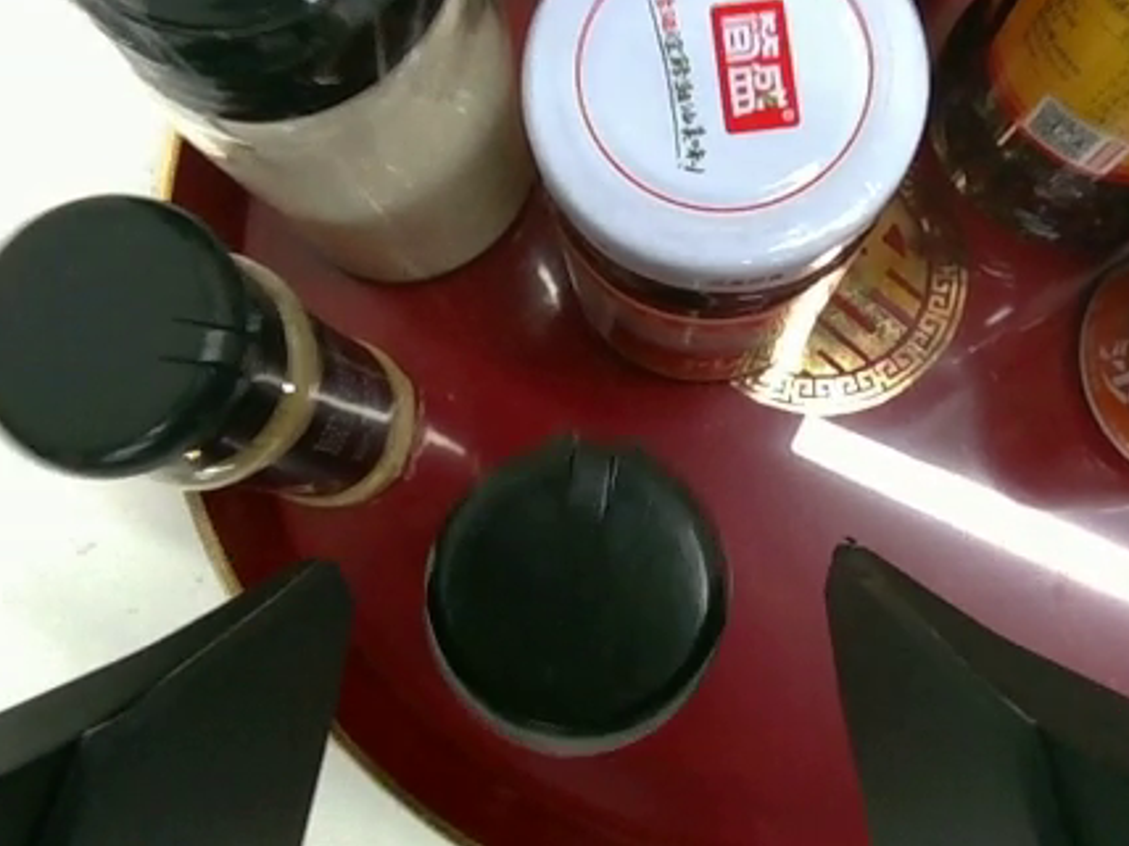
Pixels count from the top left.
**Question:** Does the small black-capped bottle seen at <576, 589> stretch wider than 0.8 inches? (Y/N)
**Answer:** Y

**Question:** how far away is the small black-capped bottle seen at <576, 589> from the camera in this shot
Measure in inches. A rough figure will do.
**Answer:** approx. 5 inches

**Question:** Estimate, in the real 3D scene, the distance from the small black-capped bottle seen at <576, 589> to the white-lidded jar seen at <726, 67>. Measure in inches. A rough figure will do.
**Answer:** approx. 3 inches

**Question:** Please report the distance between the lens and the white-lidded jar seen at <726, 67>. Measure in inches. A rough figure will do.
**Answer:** approx. 6 inches

